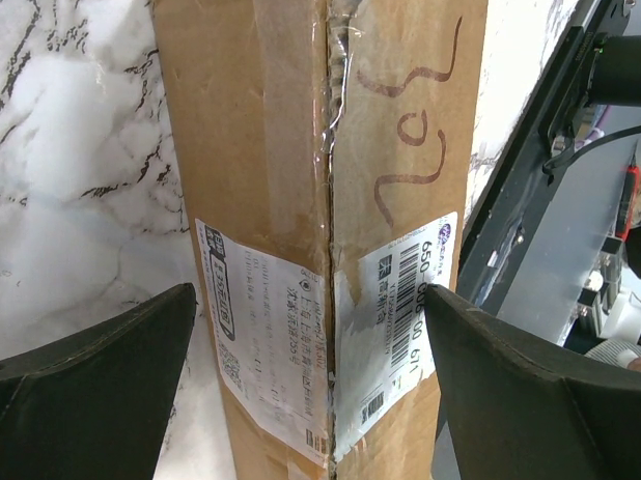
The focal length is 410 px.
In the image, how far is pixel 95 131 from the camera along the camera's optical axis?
4.80 inches

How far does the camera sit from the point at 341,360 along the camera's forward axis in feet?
0.39

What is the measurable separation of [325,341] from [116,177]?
0.275 ft

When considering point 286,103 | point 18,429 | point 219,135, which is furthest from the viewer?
point 219,135

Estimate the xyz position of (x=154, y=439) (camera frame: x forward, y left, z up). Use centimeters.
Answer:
(11.5, 4.7, -5.7)

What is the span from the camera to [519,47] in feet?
0.97

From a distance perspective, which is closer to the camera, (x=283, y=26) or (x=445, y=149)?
(x=283, y=26)

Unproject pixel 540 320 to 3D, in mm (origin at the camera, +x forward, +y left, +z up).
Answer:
(589, -324, -119)

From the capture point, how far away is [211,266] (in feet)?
0.47

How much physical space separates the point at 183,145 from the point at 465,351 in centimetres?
10.5

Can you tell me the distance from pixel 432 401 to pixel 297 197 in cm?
12.7

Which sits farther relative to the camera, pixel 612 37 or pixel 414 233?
pixel 612 37

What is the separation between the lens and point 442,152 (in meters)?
0.12

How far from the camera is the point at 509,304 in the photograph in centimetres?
45.7

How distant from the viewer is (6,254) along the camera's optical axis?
4.53 inches

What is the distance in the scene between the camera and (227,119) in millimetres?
108

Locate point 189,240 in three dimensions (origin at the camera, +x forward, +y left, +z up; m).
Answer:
(0.155, 0.050, 0.000)

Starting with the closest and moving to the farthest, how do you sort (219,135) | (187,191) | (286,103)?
1. (286,103)
2. (219,135)
3. (187,191)

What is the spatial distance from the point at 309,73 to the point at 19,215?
0.09m

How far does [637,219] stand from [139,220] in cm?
97.4

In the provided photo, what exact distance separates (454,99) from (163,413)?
0.423 feet

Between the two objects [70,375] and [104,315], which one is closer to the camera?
[70,375]

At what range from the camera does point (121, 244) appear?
13.7 cm
